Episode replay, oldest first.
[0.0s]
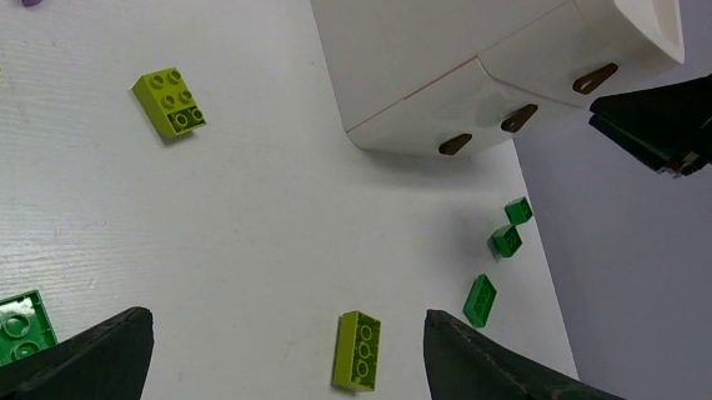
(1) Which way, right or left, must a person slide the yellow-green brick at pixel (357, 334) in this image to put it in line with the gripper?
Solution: left
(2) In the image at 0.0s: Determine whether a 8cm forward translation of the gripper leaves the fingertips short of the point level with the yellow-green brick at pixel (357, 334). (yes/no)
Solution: yes
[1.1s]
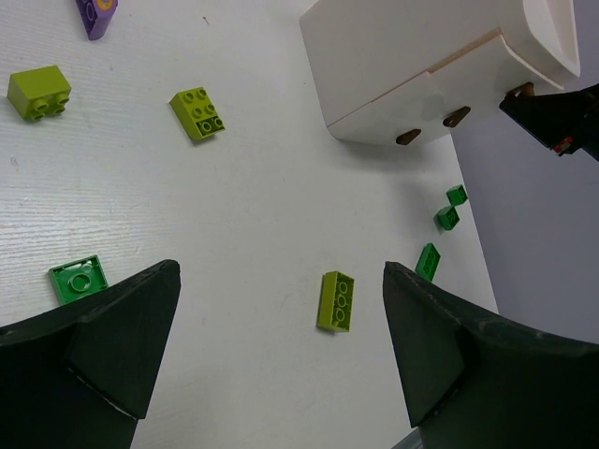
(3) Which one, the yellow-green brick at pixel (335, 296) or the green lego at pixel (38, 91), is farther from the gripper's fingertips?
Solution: the yellow-green brick
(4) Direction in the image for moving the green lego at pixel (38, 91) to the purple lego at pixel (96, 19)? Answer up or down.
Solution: up
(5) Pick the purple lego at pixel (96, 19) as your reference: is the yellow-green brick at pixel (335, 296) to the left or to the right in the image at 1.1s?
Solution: right
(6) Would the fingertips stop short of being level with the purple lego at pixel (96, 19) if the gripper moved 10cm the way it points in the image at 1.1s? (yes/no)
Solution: yes
